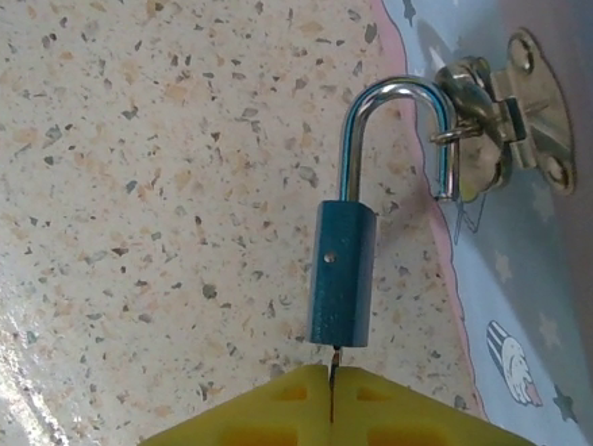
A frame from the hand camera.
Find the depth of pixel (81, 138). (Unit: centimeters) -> 12.4
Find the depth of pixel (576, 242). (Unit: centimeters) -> 6.7
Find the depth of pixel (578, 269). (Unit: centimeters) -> 6.8
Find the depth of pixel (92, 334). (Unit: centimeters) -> 12.8
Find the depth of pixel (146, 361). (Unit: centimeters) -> 13.0
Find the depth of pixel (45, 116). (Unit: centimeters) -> 12.3
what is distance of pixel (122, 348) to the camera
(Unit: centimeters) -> 12.9
